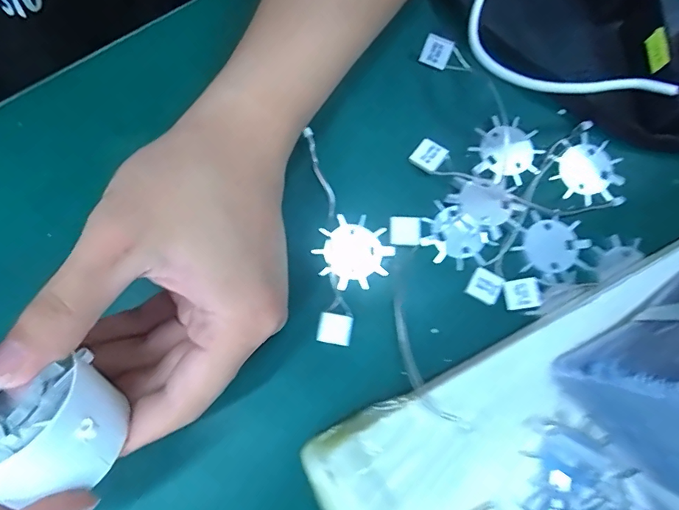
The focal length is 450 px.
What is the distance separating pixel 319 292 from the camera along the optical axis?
23.8cm

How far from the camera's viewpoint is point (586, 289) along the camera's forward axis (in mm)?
237

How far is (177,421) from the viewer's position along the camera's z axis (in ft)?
0.557

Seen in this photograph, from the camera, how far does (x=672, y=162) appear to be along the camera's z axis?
10.20 inches

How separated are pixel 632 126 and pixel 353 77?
0.163m

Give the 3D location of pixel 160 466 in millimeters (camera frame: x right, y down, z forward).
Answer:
(-94, 110, 233)

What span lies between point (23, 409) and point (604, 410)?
9.16 inches

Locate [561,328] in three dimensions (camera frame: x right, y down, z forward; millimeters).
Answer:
(108, 36, 219)

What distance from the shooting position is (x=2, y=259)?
26.3 centimetres

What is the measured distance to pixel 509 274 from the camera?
0.795 feet

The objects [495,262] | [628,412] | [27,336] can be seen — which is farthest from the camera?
[495,262]

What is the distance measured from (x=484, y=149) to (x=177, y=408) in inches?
7.97

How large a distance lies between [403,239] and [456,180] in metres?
0.044

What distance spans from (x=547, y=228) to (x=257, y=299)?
6.60 inches

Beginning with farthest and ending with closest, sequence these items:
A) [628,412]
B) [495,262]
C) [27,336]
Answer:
[495,262]
[628,412]
[27,336]

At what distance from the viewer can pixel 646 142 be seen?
25.8 centimetres

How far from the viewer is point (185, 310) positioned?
204mm

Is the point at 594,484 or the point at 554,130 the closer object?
the point at 594,484

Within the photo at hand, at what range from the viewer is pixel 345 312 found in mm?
235

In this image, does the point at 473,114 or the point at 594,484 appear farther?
the point at 473,114

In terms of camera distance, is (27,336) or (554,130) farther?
(554,130)

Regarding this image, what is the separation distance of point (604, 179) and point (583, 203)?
0.061 ft

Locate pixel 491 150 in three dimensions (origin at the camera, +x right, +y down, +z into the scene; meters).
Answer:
(0.086, -0.059, 0.253)
